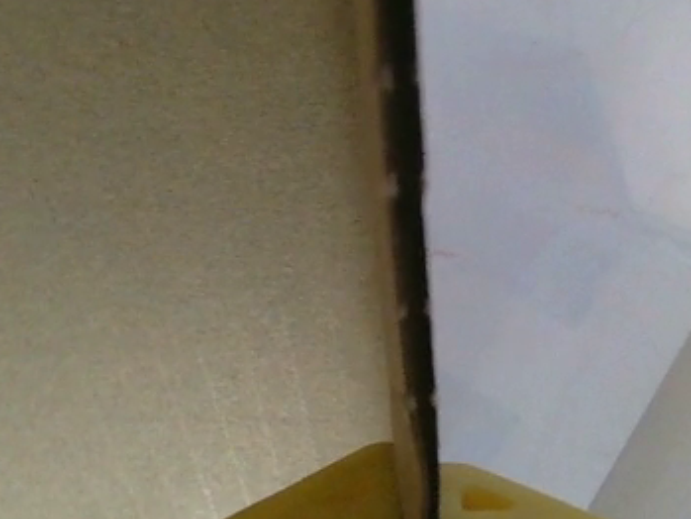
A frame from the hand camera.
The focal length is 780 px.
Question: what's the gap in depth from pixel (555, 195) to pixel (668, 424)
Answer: 32.9 centimetres

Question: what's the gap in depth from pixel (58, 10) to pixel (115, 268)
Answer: 4.2 centimetres

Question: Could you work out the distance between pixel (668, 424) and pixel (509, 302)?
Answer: 40.8 centimetres

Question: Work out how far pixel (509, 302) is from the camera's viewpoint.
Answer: 40.8 centimetres

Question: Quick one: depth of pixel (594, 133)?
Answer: 40.3 centimetres

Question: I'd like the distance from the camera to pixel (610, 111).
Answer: 40.5 centimetres

